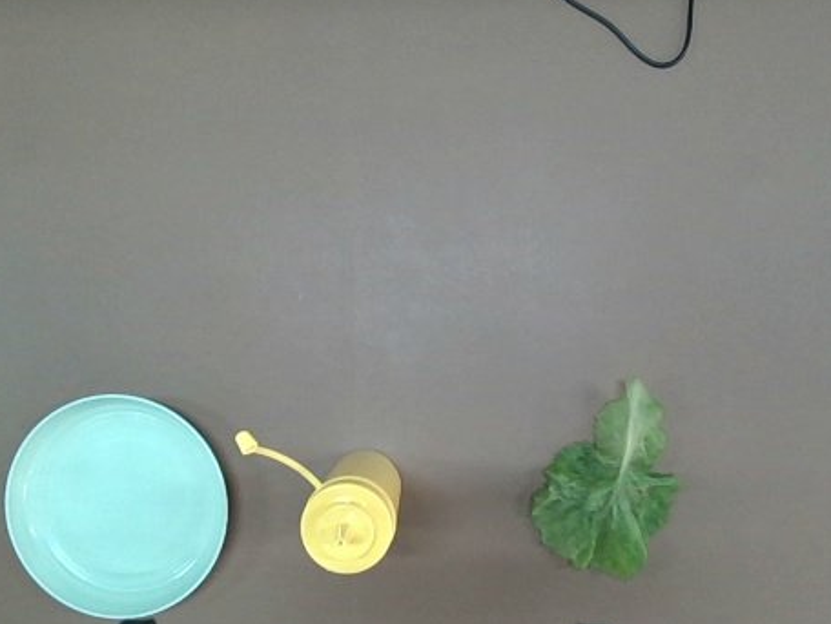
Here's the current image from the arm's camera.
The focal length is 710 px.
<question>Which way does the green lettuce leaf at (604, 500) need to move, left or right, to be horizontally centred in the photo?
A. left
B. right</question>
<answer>A</answer>
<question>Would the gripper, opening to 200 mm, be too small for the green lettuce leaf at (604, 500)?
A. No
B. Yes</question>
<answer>A</answer>
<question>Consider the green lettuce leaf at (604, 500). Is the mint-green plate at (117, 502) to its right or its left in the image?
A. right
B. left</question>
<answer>B</answer>
